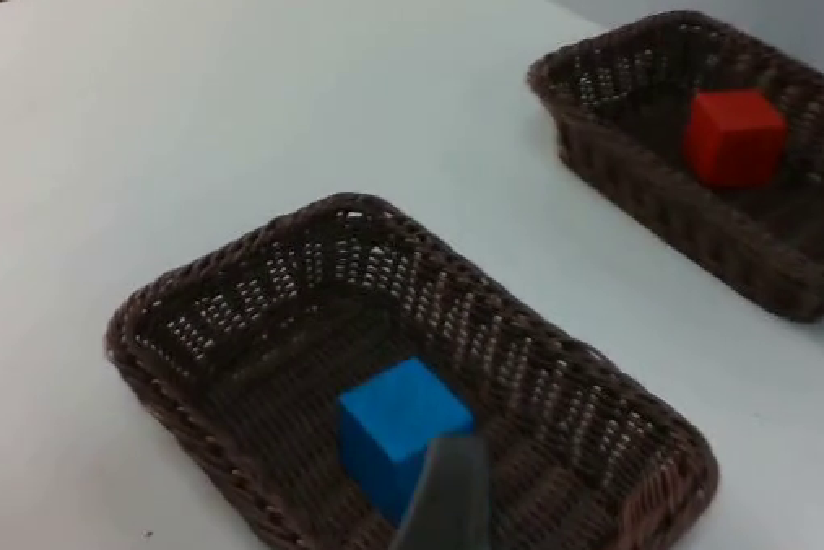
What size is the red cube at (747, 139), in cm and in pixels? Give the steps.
Real span ~ 6.7 cm
Edge pixels: (686, 139), (785, 139)
Span in pixels = 785 - 686 = 99 px
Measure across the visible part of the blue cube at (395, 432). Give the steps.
Real span ~ 7.0 cm
Edge pixels: (351, 477), (444, 384)
Span in pixels = sqrt((444 - 351)**2 + (477 - 384)**2) = 132 px
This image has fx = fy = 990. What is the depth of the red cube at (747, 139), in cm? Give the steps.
Depth = focal length * real span / span in pixels = 990 * 6.7 / 99 = 67.0 cm
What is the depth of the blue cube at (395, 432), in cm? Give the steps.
Depth = focal length * real span / span in pixels = 990 * 7.0 / 132 = 52.5 cm
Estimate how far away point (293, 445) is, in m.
0.534
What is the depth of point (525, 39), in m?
0.905
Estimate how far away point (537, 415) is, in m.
0.539
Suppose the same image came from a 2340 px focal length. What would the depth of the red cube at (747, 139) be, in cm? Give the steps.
Depth = focal length * real span / span in pixels = 2340 * 6.7 / 99 = 158.4 cm
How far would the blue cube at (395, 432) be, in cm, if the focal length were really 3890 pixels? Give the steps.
Depth = focal length * real span / span in pixels = 3890 * 7.0 / 132 = 206.3 cm
